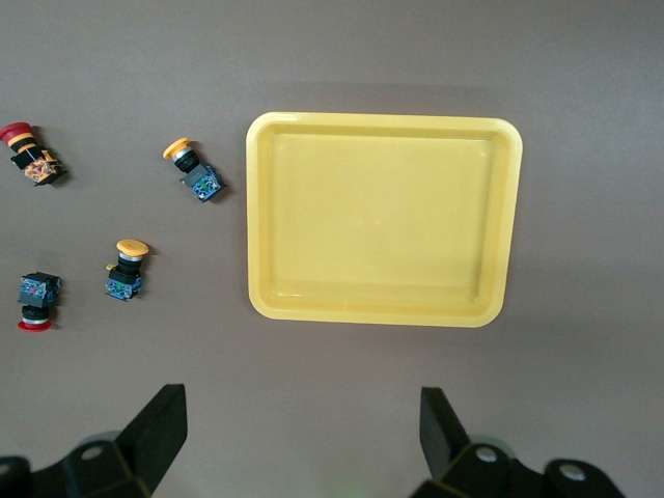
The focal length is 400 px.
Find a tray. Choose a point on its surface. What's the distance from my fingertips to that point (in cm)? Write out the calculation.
Where the fingertips would meet: pixel (308, 396), depth ≈ 16.4 cm
Tray: pixel (381, 215), depth ≈ 52.7 cm
Forward = object depth - fingertip depth = 52.7 - 16.4 = 36.3 cm
Right of the fingertips ≈ 7.2 cm
Down from the fingertips ≈ -10.6 cm
Straight-line distance = √(forward² + right² + down²) = √(36.3² + 7.2² + (-10.6)²) = 38.5 cm
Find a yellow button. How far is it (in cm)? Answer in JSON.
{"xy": [132, 248], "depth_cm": 52.7}
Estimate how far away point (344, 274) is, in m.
0.547
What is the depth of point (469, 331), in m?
0.556
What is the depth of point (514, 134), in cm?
47.3
